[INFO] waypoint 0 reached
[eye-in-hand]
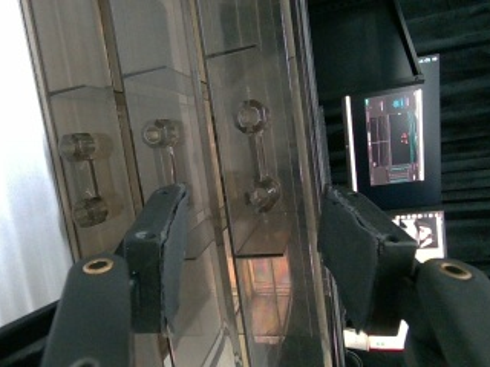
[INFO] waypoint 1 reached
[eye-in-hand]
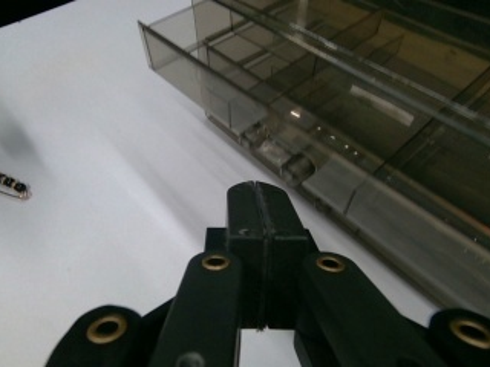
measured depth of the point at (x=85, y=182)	246 mm
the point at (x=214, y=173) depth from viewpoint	249 mm
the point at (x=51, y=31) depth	380 mm
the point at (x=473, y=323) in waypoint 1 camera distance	59 mm
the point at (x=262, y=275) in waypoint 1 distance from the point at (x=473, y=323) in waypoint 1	40 mm
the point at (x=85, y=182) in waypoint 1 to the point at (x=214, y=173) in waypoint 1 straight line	100 mm
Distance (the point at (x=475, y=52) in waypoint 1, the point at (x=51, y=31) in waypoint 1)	423 mm
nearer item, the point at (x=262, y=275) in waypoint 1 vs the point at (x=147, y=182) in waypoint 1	The point at (x=262, y=275) in waypoint 1
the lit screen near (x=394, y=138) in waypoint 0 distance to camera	1435 mm
